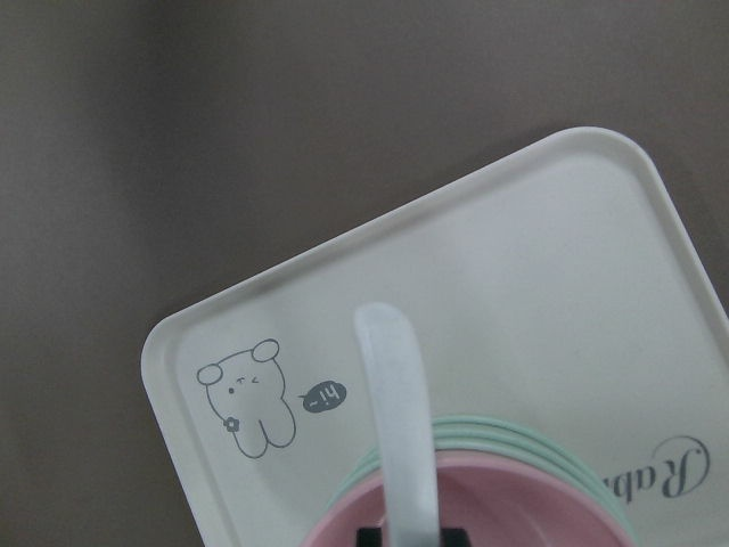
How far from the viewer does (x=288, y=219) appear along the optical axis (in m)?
0.311

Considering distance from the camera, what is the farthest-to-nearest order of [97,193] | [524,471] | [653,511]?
[97,193]
[653,511]
[524,471]

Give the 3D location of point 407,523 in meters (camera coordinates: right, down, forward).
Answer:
(0.013, 0.078, 0.162)

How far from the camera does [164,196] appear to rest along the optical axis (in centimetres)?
33.4

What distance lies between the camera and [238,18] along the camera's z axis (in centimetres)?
31.9

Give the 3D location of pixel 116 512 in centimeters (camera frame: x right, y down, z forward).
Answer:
(-16.5, 15.9, 34.8)

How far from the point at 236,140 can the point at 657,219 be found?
0.773ft

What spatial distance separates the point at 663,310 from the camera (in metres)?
0.255

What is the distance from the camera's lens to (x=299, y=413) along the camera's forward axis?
308mm

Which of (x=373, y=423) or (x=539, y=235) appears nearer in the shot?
(x=539, y=235)

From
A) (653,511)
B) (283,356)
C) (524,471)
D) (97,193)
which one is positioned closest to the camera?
(524,471)

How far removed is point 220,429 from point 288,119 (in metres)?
0.192

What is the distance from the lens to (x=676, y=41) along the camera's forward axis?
25.5cm

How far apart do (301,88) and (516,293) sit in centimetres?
17.0

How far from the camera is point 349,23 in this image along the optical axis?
30.0cm

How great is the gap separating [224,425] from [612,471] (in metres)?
0.217

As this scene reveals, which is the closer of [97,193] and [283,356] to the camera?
[283,356]

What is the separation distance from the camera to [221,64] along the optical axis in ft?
1.058

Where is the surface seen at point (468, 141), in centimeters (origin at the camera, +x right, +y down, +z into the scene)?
(5.5, -7.0, 28.2)

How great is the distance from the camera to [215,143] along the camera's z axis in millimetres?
324

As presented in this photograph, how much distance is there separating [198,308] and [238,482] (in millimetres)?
109

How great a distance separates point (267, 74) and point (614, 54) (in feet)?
0.625

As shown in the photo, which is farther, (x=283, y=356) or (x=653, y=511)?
(x=283, y=356)
